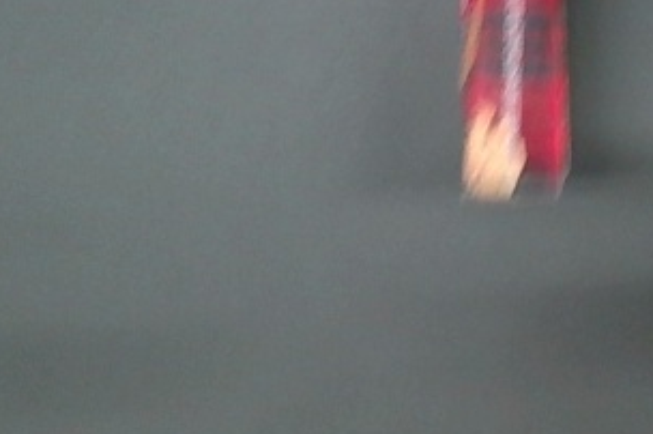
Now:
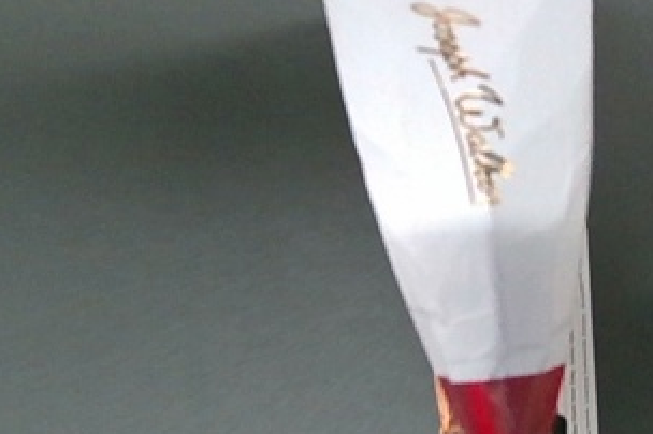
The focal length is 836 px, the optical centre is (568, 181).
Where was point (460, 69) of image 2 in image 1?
out of view
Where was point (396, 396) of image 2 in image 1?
out of view
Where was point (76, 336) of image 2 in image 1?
out of view
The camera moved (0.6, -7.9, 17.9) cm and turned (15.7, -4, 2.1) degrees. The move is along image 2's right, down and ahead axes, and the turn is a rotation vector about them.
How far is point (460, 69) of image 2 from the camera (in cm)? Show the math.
In image 1: out of view, so can't triangulate
Depth by eye ≈ 10.5 cm
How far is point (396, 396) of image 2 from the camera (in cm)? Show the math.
In image 1: out of view, so can't triangulate
Depth by eye ≈ 24.1 cm
